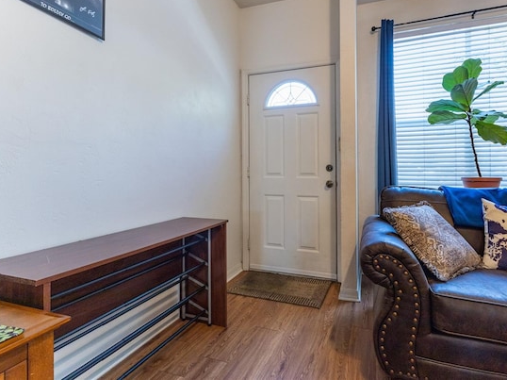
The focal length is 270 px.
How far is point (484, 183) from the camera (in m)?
2.03
